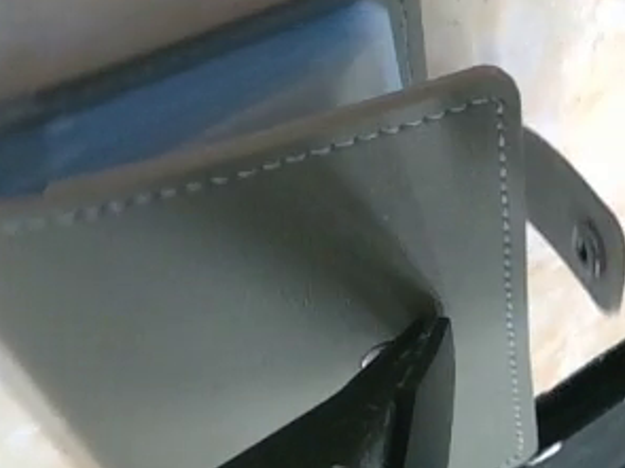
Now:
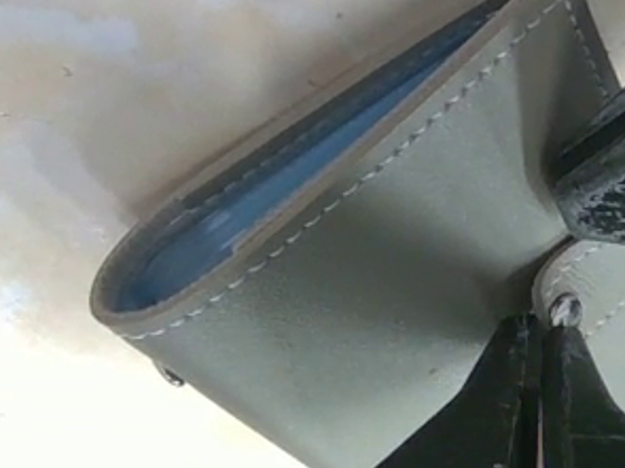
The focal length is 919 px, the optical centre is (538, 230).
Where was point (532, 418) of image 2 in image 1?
on the gripper
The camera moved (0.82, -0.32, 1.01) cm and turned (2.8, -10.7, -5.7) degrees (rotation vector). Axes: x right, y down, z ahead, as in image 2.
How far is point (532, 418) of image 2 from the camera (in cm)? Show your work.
Match in image 1: it moves with the camera, so can't triangulate
Estimated depth ≈ 10.4 cm
